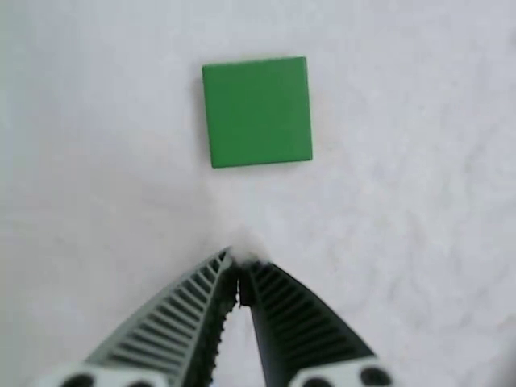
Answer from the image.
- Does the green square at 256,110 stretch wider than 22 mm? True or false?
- true
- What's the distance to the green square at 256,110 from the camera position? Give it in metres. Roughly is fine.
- The distance from the camera to the green square at 256,110 is 0.12 m.
